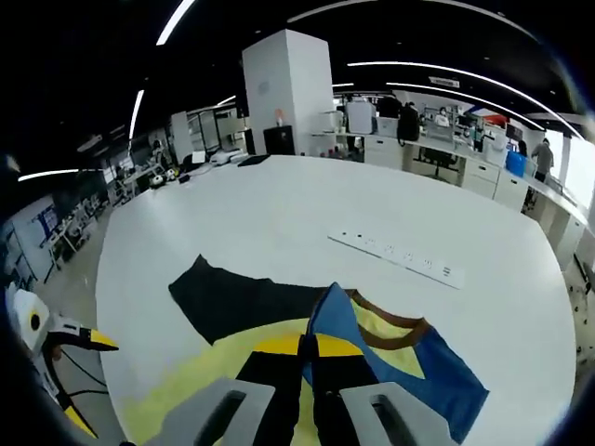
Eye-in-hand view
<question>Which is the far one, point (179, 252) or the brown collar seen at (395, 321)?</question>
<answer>point (179, 252)</answer>
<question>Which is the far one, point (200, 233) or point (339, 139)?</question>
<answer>point (339, 139)</answer>
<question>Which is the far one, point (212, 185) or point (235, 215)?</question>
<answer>point (212, 185)</answer>
